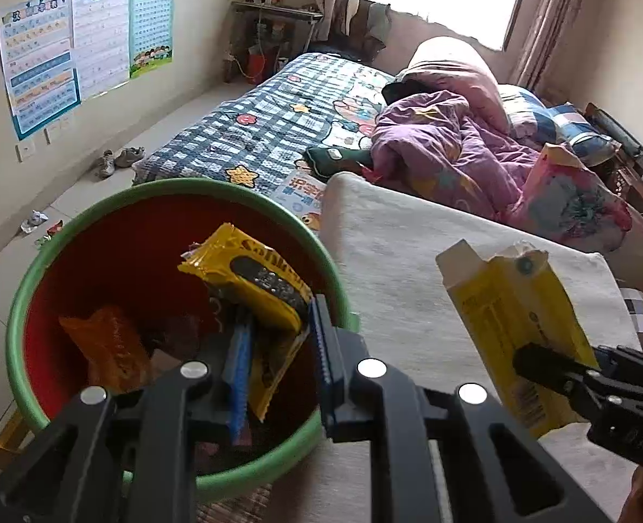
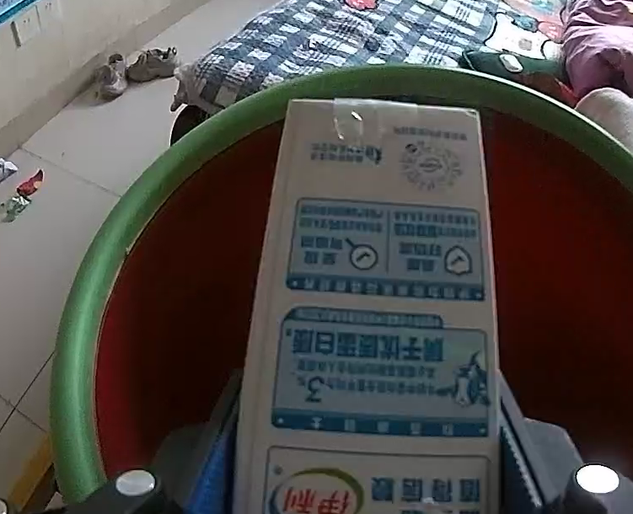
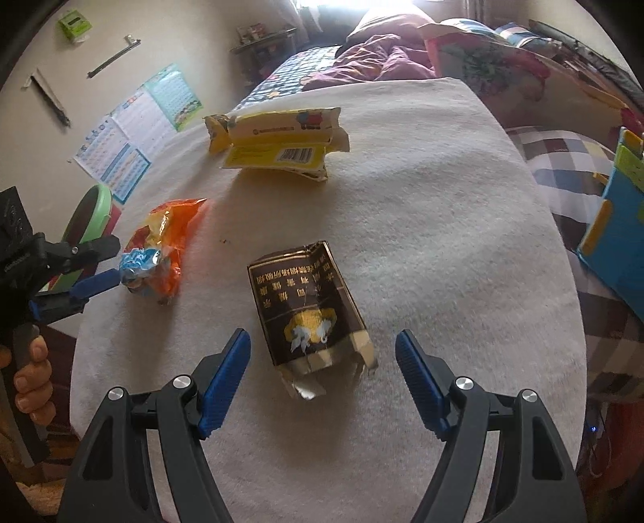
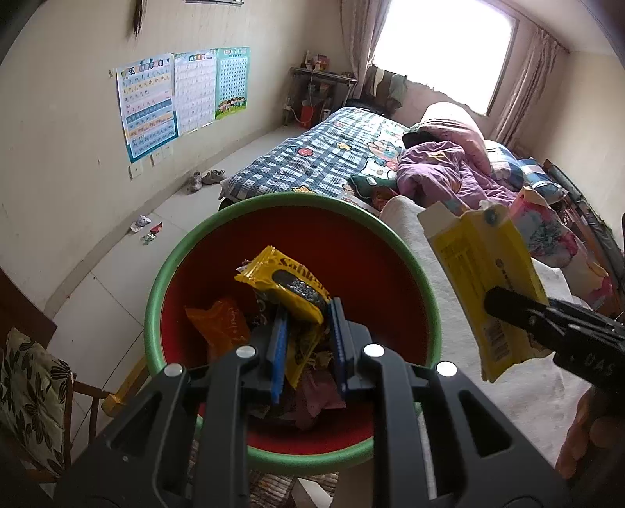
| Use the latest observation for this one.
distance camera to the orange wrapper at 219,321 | 22.1 centimetres. |
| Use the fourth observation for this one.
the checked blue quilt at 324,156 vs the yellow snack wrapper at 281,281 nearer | The yellow snack wrapper. |
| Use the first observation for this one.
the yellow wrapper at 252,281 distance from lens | 10.6 centimetres. |
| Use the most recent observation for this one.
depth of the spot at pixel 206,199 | 148.1 centimetres. |
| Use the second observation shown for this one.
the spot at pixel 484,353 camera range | 9.6 centimetres. |
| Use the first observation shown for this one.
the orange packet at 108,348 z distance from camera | 23.5 centimetres. |
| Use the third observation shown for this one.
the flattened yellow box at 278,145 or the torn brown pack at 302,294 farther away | The flattened yellow box. |
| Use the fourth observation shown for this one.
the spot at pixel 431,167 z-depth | 93.4 centimetres. |
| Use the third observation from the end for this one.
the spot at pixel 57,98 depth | 145.4 centimetres. |
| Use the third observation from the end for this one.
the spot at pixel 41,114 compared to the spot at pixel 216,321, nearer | The spot at pixel 216,321. |
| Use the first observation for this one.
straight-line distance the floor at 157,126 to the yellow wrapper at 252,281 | 215.1 centimetres. |
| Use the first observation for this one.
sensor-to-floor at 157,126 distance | 180.4 centimetres. |
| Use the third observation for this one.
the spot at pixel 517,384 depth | 9.7 centimetres. |
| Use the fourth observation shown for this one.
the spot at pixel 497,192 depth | 110.6 centimetres. |
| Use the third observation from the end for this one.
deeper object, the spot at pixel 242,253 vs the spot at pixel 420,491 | The spot at pixel 242,253. |
